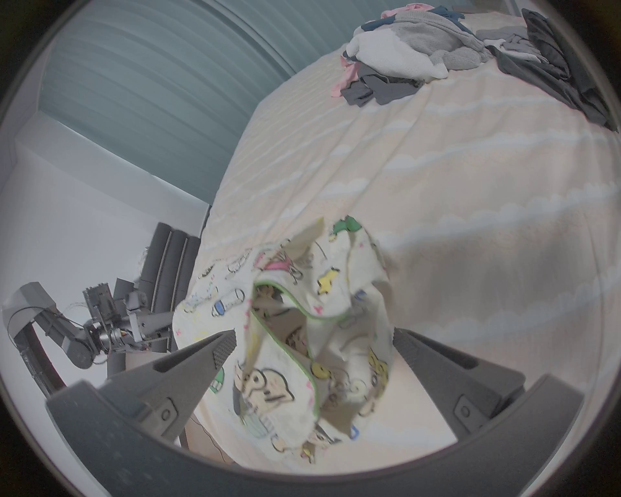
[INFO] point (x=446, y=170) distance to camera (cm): 11.9
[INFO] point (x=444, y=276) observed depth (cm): 10.0
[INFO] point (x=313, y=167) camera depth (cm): 23.7
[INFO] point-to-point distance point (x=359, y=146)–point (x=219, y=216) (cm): 40.0
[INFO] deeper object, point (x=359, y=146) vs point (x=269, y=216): point (x=269, y=216)
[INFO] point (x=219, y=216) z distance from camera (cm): 43.0
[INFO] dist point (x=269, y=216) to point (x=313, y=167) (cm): 10.2
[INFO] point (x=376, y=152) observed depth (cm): 17.2
